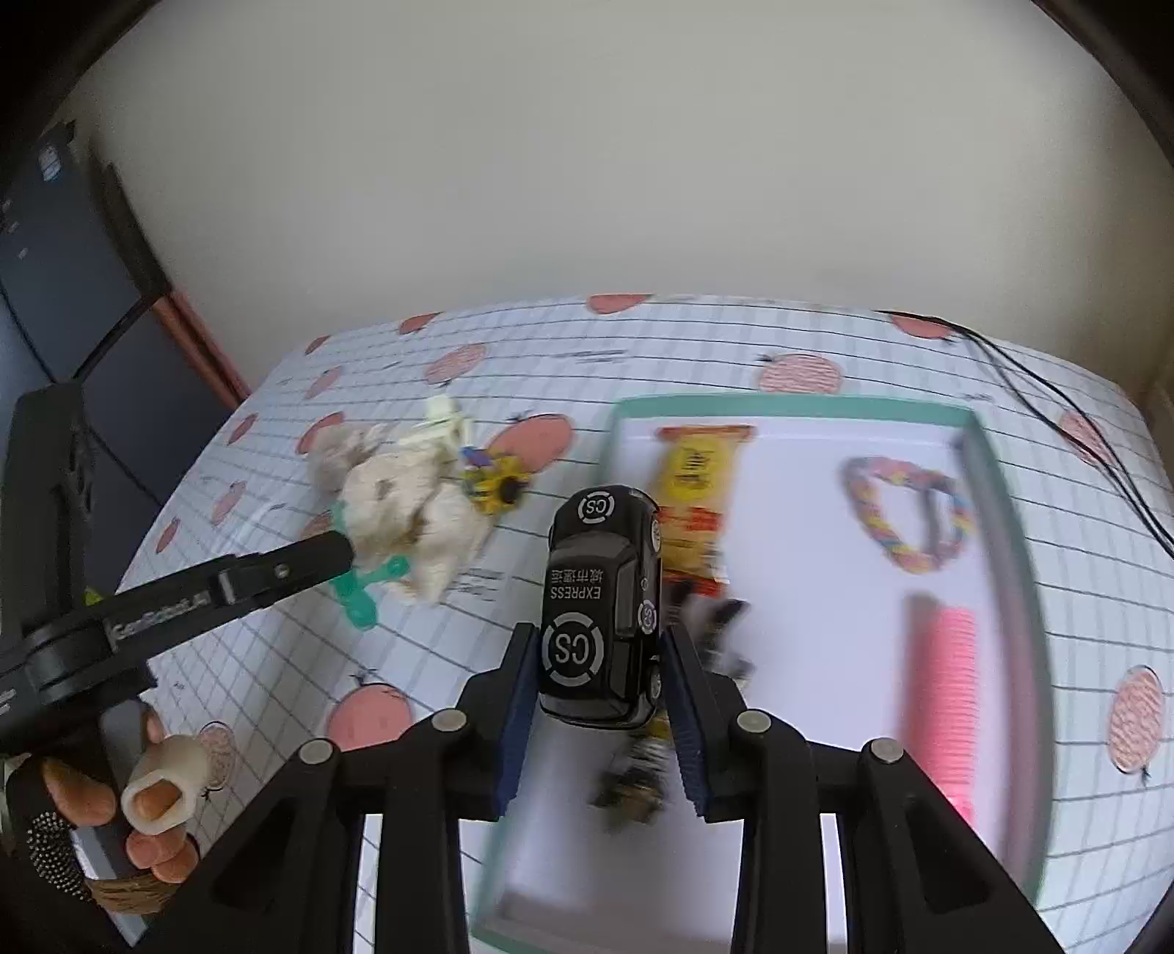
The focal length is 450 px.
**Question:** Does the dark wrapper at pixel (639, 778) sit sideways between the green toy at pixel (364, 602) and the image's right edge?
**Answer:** yes

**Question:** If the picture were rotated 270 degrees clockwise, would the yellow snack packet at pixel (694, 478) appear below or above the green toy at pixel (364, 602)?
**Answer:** above

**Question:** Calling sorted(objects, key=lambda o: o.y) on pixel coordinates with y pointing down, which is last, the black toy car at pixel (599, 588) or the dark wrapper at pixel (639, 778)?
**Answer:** the dark wrapper

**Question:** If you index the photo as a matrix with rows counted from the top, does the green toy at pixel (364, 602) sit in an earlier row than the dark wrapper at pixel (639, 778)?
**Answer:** yes

